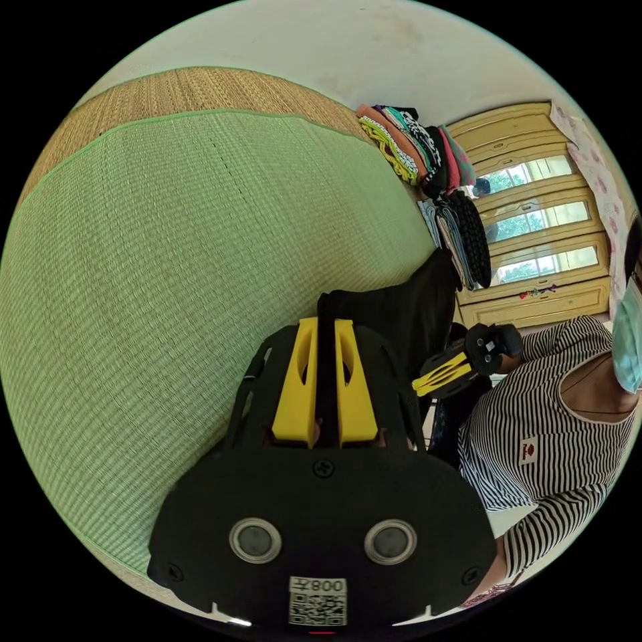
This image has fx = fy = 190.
### I'd like to know which is nearer the camera: the spot at (249, 468) or the spot at (172, 361).
the spot at (249, 468)

### Report the depth value at the green mat seen at (167, 267).
about 0.142 m

### What's the distance to the spot at (287, 295) from the camera position?
about 0.235 m

